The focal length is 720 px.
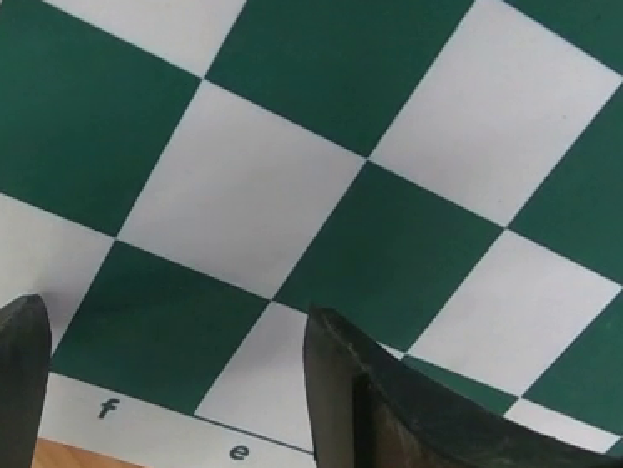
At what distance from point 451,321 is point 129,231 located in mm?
78

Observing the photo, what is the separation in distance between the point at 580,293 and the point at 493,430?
0.102 meters

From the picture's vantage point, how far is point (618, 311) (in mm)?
182

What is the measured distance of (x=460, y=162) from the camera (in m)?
0.151

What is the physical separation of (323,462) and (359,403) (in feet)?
0.106

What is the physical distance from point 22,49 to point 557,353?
0.141 metres

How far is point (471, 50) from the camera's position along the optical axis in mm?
139

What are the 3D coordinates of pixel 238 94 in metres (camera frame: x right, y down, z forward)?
(-0.014, -0.026, 0.132)

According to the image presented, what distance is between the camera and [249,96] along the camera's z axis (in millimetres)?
132

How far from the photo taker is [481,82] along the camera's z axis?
0.468 feet

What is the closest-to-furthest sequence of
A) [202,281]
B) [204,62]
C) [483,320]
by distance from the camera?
[204,62], [202,281], [483,320]

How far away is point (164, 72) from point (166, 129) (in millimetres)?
11

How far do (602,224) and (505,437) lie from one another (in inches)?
3.92

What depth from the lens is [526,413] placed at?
0.636 feet

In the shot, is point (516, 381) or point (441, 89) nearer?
point (441, 89)

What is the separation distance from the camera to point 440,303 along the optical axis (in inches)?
6.61

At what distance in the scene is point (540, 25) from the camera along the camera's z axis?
0.140 m

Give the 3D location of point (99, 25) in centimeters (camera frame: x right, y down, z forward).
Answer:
(-3.7, -3.6, 11.9)

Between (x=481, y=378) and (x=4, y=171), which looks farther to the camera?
(x=481, y=378)

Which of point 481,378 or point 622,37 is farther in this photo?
point 481,378

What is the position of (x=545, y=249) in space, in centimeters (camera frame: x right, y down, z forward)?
(5.0, 0.3, 16.7)

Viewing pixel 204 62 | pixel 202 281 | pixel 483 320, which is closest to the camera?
pixel 204 62

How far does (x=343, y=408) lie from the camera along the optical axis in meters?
0.106
